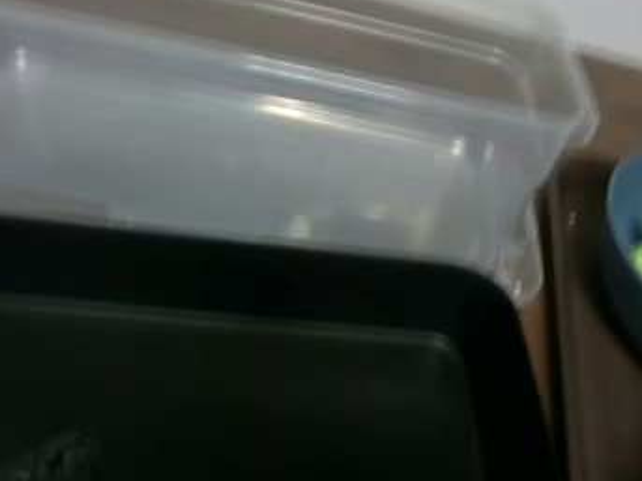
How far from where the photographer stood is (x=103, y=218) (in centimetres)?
30.3

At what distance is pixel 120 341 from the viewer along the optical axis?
0.252 metres

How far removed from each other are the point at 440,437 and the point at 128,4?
0.287 metres

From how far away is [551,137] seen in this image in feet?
0.772

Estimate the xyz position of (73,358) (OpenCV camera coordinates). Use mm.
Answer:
(-95, 46, 244)

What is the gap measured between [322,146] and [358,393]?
10.4 cm

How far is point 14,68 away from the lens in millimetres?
247

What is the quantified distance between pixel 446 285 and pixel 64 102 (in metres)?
0.174

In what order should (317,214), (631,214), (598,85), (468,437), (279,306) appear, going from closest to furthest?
(468,437)
(279,306)
(317,214)
(631,214)
(598,85)

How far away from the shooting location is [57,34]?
23.3cm

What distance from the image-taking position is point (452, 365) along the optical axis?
0.264 metres

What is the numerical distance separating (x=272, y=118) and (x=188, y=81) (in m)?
0.035

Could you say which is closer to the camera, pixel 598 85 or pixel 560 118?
pixel 560 118

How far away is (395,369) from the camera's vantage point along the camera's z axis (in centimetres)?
25.8

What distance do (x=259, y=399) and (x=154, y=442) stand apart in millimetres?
41

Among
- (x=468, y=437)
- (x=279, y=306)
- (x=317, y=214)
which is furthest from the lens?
(x=317, y=214)

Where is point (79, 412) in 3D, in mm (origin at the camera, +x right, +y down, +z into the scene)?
(-87, 63, 228)

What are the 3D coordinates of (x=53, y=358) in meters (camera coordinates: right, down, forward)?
(-0.102, 0.045, 0.243)

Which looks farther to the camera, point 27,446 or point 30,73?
point 30,73

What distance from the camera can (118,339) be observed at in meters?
0.252

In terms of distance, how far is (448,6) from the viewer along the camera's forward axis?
535 mm

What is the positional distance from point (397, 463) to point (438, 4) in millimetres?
433

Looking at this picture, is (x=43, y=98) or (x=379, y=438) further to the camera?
(x=43, y=98)
